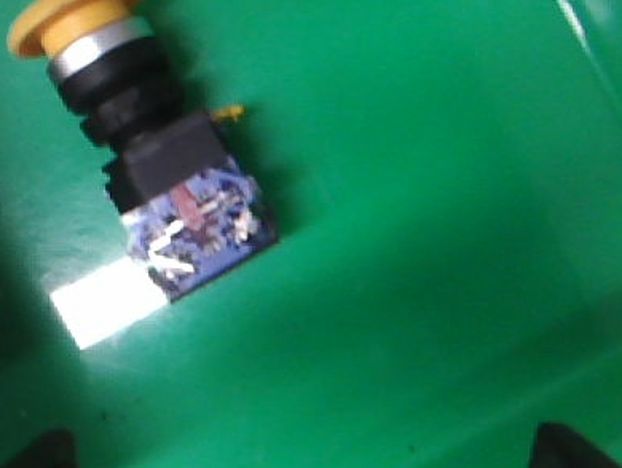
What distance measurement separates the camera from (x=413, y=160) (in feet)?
0.76

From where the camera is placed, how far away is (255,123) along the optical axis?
0.758 ft

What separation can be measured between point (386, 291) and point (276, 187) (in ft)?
0.15

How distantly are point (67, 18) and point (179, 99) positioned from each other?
33 millimetres

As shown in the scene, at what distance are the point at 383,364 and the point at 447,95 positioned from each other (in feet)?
0.27

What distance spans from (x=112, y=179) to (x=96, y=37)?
3.5 centimetres

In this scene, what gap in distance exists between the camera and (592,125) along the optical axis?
0.23m

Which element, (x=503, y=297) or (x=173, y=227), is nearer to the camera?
(x=173, y=227)

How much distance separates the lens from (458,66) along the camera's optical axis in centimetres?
23.2

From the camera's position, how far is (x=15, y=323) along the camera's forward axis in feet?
0.73

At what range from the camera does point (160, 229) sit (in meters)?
0.20

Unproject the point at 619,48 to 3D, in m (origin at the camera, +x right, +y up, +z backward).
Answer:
(0.086, 0.051, -0.224)

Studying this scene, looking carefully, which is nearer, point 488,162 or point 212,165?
point 212,165

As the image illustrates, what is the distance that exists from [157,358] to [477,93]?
4.78 inches

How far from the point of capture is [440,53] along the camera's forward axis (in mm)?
232

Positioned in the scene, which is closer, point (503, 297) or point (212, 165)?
point (212, 165)

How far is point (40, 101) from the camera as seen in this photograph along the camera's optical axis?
227 mm

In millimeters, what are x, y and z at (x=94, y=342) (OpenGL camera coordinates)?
(-63, -31, -226)

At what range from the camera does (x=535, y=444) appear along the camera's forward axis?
112 mm

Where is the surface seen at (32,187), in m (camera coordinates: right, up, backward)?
(-0.080, 0.013, -0.225)

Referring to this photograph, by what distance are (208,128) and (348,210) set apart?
5.0 centimetres
